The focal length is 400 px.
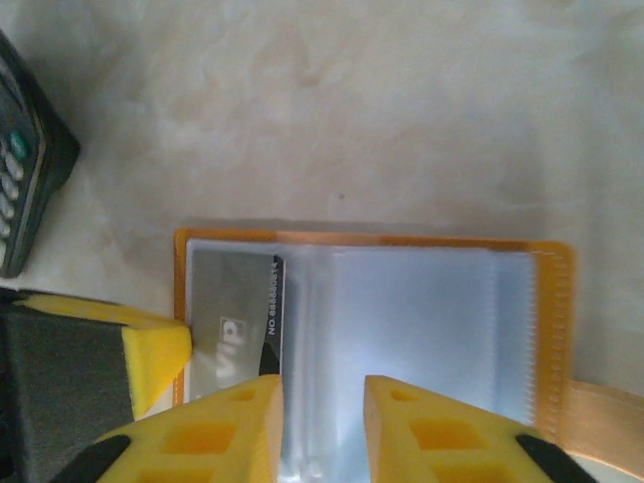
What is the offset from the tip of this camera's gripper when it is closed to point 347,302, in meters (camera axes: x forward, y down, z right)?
(0.049, -0.015, 0.008)

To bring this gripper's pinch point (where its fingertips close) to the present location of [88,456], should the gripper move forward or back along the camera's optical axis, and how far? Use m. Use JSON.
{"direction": "back", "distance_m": 0.035}

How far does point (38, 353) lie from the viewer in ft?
0.41

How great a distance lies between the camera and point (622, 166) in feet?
0.36

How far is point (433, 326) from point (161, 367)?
0.10 m

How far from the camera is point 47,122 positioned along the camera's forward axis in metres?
0.21

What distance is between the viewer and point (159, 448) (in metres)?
0.06

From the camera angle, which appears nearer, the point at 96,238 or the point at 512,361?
the point at 512,361

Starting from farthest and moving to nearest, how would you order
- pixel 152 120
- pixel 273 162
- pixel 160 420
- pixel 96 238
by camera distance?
pixel 96 238, pixel 152 120, pixel 273 162, pixel 160 420

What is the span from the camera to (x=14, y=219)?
231 mm

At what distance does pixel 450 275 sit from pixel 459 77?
0.217 ft

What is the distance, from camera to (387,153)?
143mm

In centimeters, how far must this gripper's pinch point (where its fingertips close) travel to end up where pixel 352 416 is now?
5.4

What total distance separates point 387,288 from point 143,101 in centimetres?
16.5

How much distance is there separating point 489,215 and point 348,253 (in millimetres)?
49

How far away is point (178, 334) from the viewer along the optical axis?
0.17 metres

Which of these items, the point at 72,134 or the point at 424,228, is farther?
the point at 72,134

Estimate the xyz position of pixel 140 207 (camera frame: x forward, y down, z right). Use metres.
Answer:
(0.207, -0.020, -0.095)

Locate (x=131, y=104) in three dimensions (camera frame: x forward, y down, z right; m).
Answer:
(0.212, -0.077, -0.103)

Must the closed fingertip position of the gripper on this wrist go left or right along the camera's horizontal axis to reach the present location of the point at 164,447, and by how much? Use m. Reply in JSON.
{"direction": "left", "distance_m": 0.025}

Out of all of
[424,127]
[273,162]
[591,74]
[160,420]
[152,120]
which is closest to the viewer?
[160,420]

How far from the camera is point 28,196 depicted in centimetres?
22.2

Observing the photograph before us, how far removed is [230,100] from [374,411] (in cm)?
15.1

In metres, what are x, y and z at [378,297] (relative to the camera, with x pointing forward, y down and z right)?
(0.137, 0.018, 0.019)

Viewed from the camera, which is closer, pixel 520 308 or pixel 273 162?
pixel 520 308

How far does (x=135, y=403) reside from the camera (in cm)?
14.4

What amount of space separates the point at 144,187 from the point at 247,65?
8.3 cm
